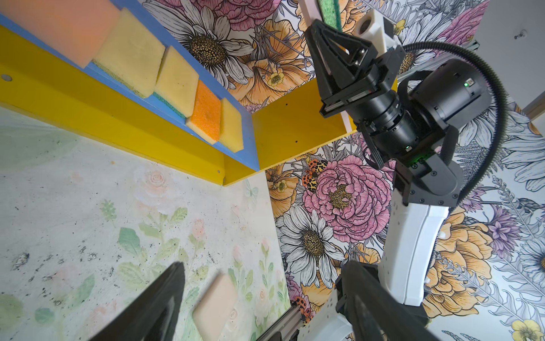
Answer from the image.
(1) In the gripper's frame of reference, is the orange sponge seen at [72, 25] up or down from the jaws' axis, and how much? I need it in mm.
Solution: Move the gripper 120 millimetres up.
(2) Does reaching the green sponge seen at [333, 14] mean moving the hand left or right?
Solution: Right, as far as I can tell.
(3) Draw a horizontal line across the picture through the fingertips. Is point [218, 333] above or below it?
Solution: In the picture, point [218, 333] is below the fingertips.
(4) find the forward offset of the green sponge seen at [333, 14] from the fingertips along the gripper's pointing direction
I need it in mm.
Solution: About 212 millimetres, forward only.
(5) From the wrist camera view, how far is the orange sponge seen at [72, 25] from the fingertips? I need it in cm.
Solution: It's 30.3 centimetres.
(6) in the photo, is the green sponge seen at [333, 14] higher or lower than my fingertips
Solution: The green sponge seen at [333, 14] is higher in the photo.
